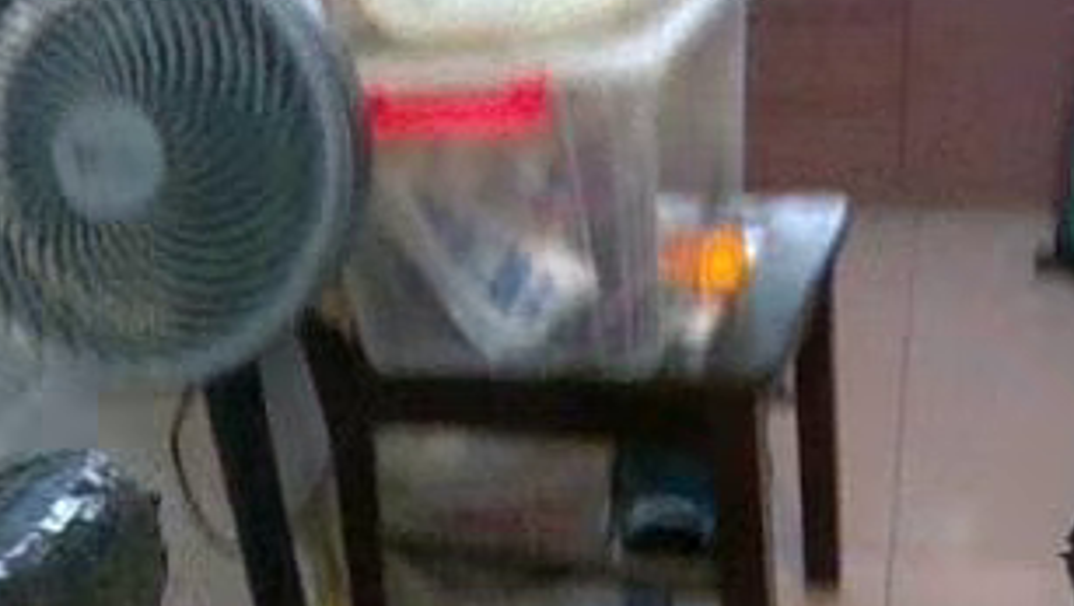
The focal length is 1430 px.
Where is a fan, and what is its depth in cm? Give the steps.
Location: (131, 138)
Opposite edges: (94, 359), (361, 127)
Span in pixels = sqrt((361 - 94)^2 + (359 - 127)^2) = 354 px
Physical span ≈ 19.1 cm
Depth = focal length * physical span / span in pixels = 1430 * 19.1 / 354 = 77.2 cm
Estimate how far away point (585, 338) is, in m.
1.04
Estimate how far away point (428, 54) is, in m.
0.97
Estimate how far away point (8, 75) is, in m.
0.74
